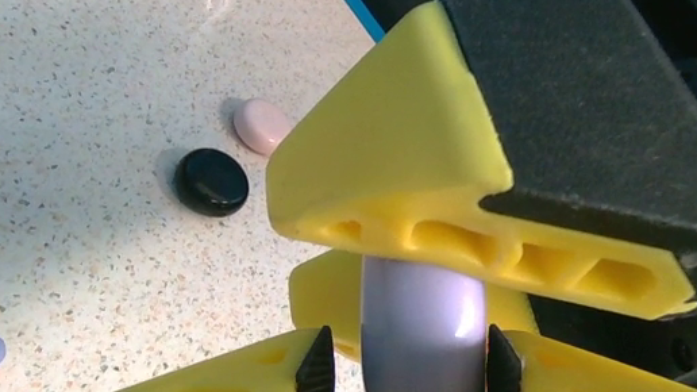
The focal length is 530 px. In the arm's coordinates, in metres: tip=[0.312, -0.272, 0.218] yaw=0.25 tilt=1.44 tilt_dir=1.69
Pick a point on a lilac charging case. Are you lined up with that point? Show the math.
Lilac charging case: at (421, 348)
Where the gripper would land if lowered vertically: (410, 357)
Gap right in the image ≈ -0.005 m, ignoring height (the point only appears right of the landing spot because of the viewpoint)
Gap up in the image ≈ -0.004 m
Image right, in the arm's axes = (cos(yaw), sin(yaw)) = (cos(0.25), sin(0.25)) = (0.969, 0.247)
Image up, in the arm's axes = (-sin(yaw), cos(yaw)) = (-0.247, 0.969)
Move = gap right * image right + gap up * image up = -0.005 * (0.969, 0.247) + (-0.004) * (-0.247, 0.969) = (-0.004, -0.005) m
New position = tip + move = (0.312, -0.272) + (-0.004, -0.005) = (0.308, -0.277) m
Distance to move = sqrt((-0.004)^2 + (-0.005)^2) = 0.006 m
Lined up (within 0.02 m)? 0.006 < 0.02, so yes
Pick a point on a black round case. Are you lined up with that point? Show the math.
Black round case: at (212, 182)
Where the gripper would land if lowered vertically: (410, 357)
Gap right in the image ≈ -0.002 m
Gap up in the image ≈ 0.204 m
Image right, in the arm's axes = (cos(yaw), sin(yaw)) = (cos(0.25), sin(0.25)) = (0.969, 0.247)
Image up, in the arm's axes = (-sin(yaw), cos(yaw)) = (-0.247, 0.969)
Move = gap right * image right + gap up * image up = -0.002 * (0.969, 0.247) + 0.204 * (-0.247, 0.969) = (-0.052, 0.197) m
New position = tip + move = (0.312, -0.272) + (-0.052, 0.197) = (0.260, -0.075) m
Distance to move = sqrt((-0.052)^2 + 0.197^2) = 0.204 m
Lined up (within 0.02 m)? 0.204 >= 0.02, so no
